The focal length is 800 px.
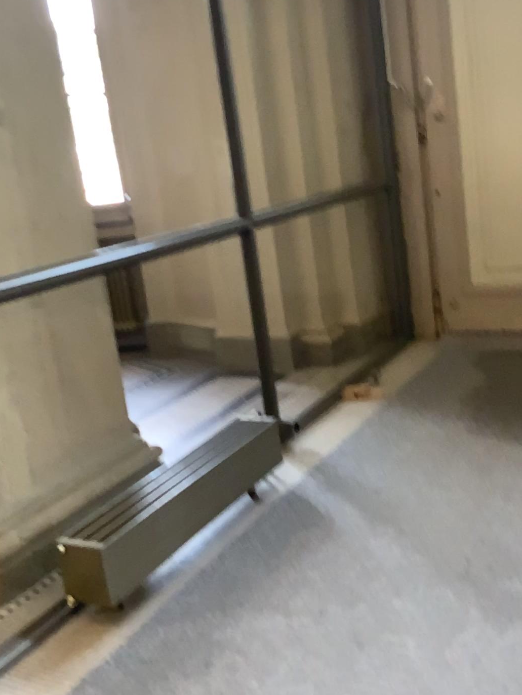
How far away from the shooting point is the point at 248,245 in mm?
3835

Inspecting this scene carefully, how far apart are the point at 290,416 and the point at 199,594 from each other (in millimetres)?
1728

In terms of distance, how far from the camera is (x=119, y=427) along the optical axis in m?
3.63

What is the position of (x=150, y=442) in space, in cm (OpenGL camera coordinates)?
(-59, -50, -427)

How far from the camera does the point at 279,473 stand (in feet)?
12.2

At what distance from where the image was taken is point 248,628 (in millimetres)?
2528

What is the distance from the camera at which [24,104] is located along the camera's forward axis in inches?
122

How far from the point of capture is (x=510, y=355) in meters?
4.98

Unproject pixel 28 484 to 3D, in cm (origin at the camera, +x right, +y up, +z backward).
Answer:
(-90, -53, -313)

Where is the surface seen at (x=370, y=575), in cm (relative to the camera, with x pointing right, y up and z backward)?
(37, -76, -274)

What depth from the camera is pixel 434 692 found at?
7.06 feet

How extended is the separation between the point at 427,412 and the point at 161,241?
175cm

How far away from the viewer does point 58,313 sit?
3291 millimetres

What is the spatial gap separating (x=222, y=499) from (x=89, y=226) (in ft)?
4.29

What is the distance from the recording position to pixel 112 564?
2.69m

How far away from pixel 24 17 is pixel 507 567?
2.70 m
